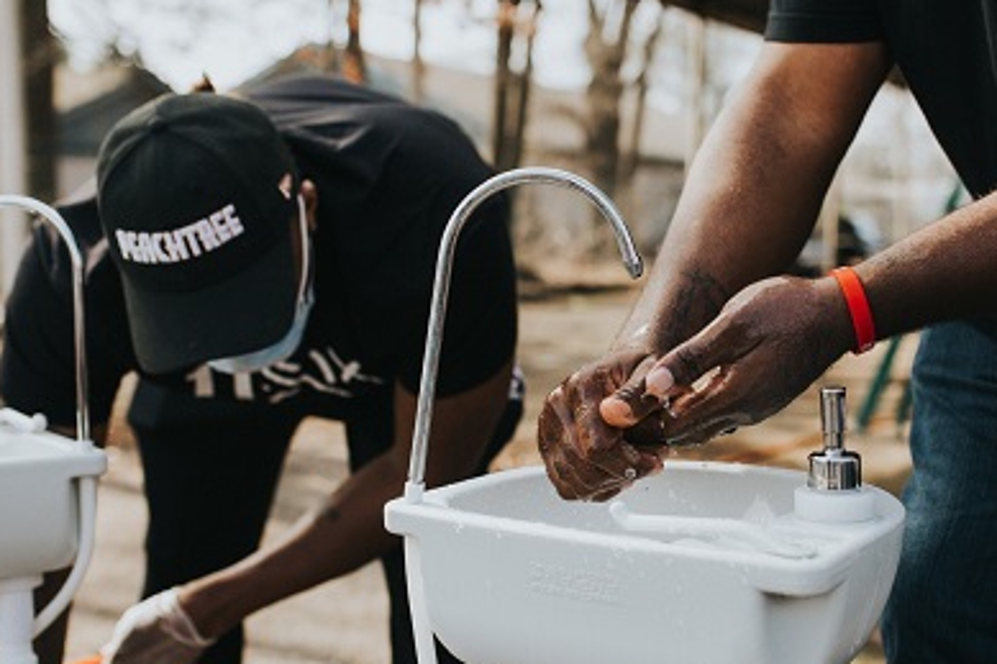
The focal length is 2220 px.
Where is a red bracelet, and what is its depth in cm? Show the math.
Position in the image: (857, 308)
Endpoints: (844, 267), (870, 349)
Size in the image = sqrt((870 - 844)**2 + (349 - 267)**2) = 86 px
Actual size ~ 6.5 cm
Distance from the camera = focal length * actual size / size in the image = 2220 * 6.5 / 86 = 167.8 cm
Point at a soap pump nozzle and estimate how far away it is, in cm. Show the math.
Position in the image: (834, 473)
Endpoints: (831, 388), (836, 521)
Size in the image = sqrt((836 - 831)**2 + (521 - 388)**2) = 133 px
Actual size ~ 10.1 cm
Distance from the camera = focal length * actual size / size in the image = 2220 * 10.1 / 133 = 168.6 cm
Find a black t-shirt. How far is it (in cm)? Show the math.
Position in the image: (354, 273)
Endpoints: (1, 360), (503, 216)
Size in the image = sqrt((503 - 1)**2 + (360 - 216)**2) = 522 px
Actual size ~ 57.1 cm
Distance from the camera = focal length * actual size / size in the image = 2220 * 57.1 / 522 = 242.8 cm
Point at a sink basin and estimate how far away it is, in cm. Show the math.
Position in the image: (657, 590)
Endpoints: (390, 529), (877, 611)
Size in the image = sqrt((877 - 390)**2 + (611 - 529)**2) = 494 px
Actual size ~ 35.8 cm
Distance from the camera = focal length * actual size / size in the image = 2220 * 35.8 / 494 = 160.9 cm
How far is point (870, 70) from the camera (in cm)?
207.8
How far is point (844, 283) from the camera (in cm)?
166.9
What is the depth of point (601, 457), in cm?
170.1
